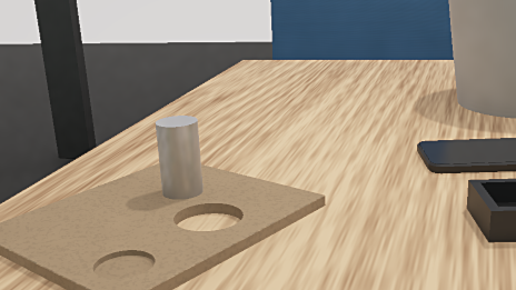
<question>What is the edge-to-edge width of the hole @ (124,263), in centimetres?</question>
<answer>3.8</answer>
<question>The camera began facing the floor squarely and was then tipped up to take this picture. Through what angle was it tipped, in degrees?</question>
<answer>73</answer>
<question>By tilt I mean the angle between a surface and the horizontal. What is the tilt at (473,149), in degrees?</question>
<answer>0</answer>
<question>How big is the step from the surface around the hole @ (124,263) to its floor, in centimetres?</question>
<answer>0.4</answer>
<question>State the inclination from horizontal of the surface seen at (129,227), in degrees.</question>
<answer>0</answer>
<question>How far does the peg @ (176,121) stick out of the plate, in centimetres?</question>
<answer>5.7</answer>
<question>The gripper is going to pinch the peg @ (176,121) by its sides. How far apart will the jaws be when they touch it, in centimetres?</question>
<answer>3.2</answer>
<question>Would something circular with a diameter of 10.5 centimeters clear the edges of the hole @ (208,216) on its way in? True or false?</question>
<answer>False</answer>
